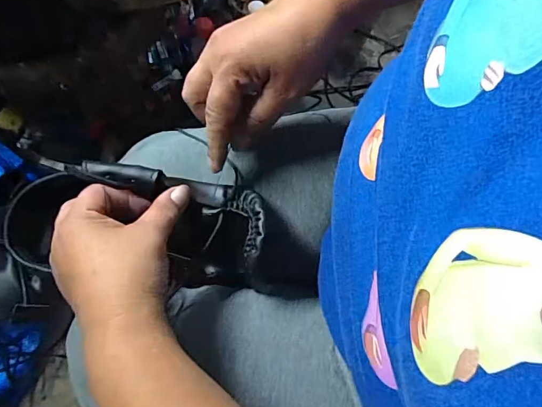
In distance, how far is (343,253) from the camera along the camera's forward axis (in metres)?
0.235

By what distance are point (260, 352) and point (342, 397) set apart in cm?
6.3

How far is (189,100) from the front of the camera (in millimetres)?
301

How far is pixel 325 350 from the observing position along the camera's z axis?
11.91 inches

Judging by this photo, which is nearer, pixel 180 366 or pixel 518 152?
pixel 518 152

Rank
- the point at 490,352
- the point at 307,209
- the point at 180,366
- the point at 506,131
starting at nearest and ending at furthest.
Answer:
1. the point at 490,352
2. the point at 506,131
3. the point at 180,366
4. the point at 307,209

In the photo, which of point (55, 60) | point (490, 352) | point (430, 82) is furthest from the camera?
point (55, 60)

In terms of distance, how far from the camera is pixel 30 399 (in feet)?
2.189

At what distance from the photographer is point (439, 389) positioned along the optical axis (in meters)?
0.134

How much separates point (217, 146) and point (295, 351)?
15.6 cm

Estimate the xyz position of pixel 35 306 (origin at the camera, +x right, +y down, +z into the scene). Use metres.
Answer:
(-0.330, 0.145, 0.597)

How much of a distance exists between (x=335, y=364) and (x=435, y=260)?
17.6cm

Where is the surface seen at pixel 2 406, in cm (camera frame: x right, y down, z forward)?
(-40.3, 30.5, 64.1)

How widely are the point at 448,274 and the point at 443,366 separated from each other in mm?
29

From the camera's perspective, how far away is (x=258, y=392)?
0.289 metres

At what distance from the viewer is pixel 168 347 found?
0.750ft

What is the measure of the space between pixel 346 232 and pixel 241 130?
0.389ft

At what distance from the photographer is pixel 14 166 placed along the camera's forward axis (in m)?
0.653

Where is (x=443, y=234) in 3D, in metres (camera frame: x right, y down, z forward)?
(0.061, 0.011, 0.150)

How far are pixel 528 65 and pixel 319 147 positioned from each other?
0.697 feet

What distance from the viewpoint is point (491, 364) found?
0.119m

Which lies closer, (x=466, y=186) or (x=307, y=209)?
(x=466, y=186)
